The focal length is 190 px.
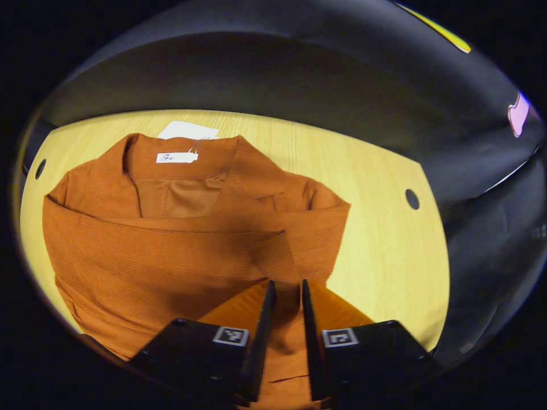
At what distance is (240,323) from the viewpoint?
0.253 ft

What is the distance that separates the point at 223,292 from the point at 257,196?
0.413 feet

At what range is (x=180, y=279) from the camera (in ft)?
0.505

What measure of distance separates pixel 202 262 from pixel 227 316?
0.311ft

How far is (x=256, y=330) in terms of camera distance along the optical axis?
0.072 m

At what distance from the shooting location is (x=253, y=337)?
6.4 centimetres

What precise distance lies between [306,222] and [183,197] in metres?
0.146

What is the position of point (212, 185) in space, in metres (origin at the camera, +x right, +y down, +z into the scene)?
(-0.072, -0.025, 0.205)

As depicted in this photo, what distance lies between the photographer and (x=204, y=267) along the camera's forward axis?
164 mm

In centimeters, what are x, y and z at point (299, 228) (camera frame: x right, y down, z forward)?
(3.0, 3.1, 20.4)

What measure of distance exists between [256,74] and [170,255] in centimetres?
26.8

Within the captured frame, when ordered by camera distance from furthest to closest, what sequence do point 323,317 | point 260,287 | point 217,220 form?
point 217,220 > point 260,287 > point 323,317

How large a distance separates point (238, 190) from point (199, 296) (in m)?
0.140

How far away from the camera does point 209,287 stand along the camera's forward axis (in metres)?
0.158

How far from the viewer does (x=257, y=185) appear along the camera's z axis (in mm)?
218

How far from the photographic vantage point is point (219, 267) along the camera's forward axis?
0.550 ft

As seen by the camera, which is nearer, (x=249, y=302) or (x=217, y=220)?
(x=249, y=302)

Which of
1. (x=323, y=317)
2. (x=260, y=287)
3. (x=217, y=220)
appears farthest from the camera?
(x=217, y=220)

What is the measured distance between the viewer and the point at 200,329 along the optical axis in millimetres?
62

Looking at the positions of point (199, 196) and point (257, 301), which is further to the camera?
point (199, 196)

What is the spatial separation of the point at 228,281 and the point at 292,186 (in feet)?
0.479

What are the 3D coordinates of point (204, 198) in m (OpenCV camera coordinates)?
(-0.079, -0.009, 0.196)

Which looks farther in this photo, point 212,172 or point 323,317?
point 212,172
